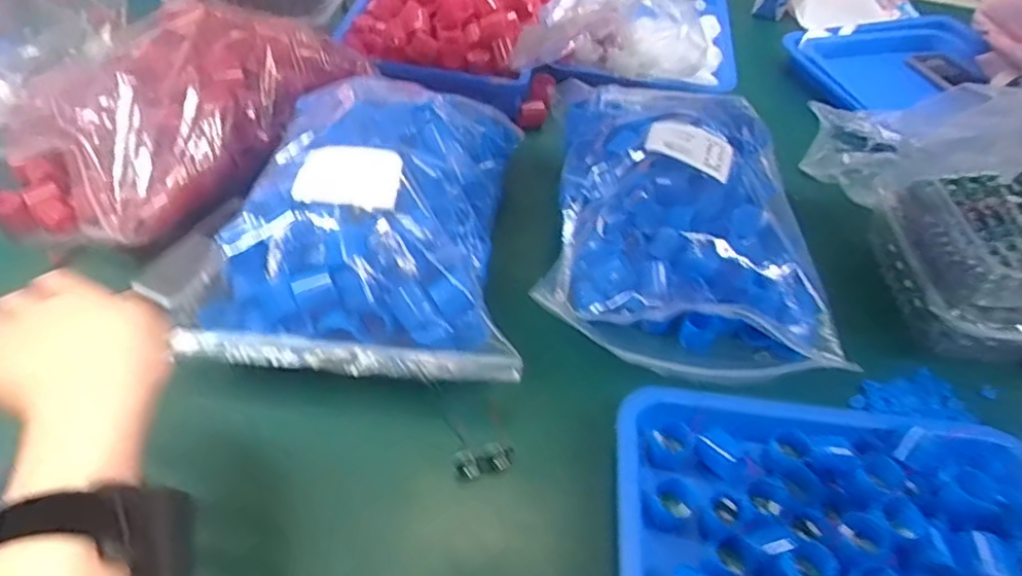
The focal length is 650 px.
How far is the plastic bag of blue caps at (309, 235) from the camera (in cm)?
56.6
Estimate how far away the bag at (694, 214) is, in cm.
63.1
